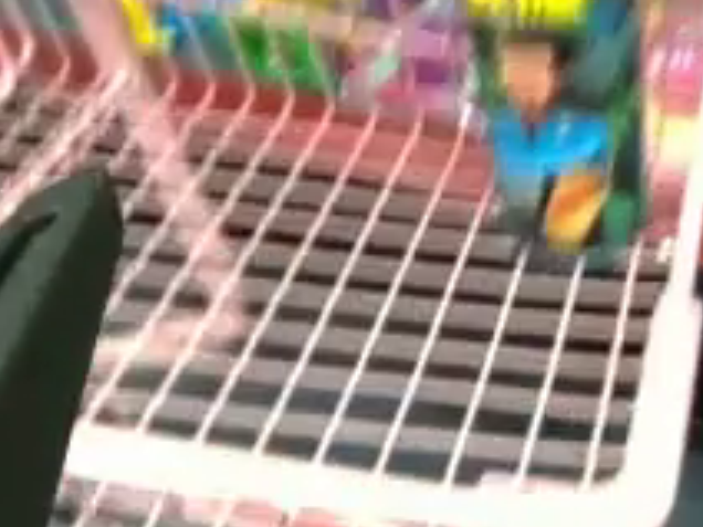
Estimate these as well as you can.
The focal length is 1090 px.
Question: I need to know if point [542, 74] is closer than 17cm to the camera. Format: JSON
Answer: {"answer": false}

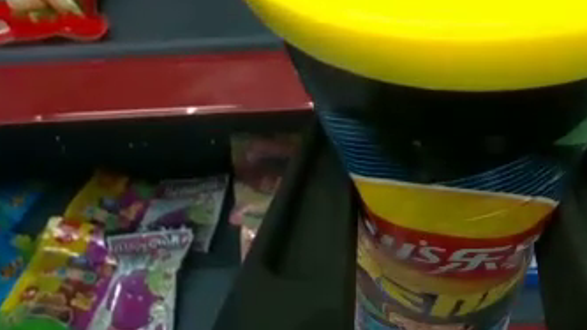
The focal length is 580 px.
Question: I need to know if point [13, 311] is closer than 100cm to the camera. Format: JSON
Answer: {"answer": true}

